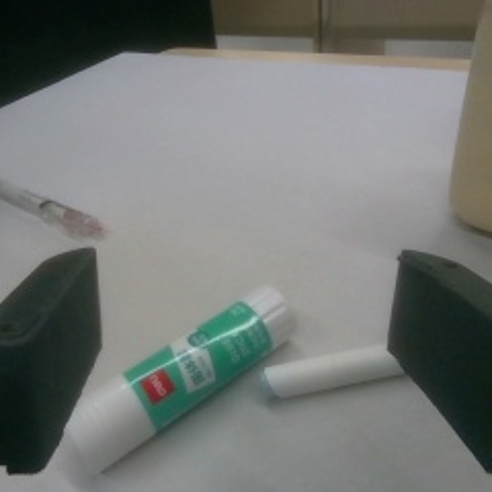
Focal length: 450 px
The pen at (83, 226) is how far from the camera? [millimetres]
about 294 mm
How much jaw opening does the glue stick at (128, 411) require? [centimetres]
about 2.4 cm
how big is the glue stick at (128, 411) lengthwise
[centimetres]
about 9.5 cm
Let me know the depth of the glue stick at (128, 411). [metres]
about 0.156 m
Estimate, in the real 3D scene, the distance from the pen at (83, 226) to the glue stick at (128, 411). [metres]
about 0.164 m
